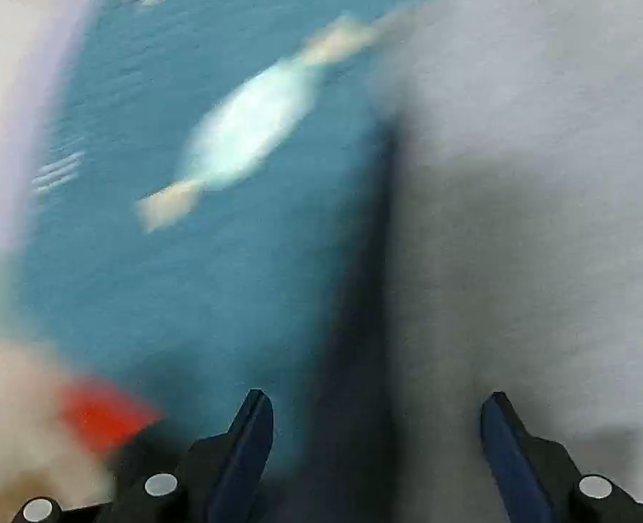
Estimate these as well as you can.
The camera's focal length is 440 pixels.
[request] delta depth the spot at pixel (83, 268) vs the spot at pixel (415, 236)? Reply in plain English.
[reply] 17 centimeters, approximately.
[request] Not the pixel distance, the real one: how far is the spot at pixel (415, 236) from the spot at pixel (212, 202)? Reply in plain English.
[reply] ~13 centimeters
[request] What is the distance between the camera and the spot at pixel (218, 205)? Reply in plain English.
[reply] Roughly 25 centimeters from the viewpoint.
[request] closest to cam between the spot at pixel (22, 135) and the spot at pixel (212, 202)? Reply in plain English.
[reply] Closer: the spot at pixel (212, 202)
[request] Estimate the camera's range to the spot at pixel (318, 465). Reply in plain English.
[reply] Depth: 18 centimeters.
